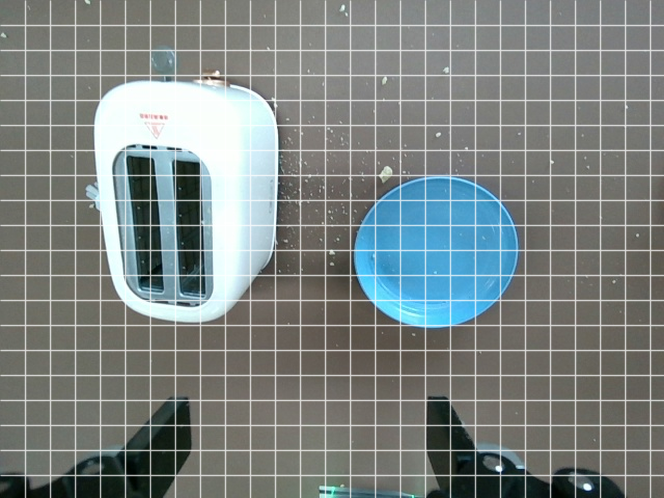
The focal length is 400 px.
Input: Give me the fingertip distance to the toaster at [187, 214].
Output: Something like 0.273m.
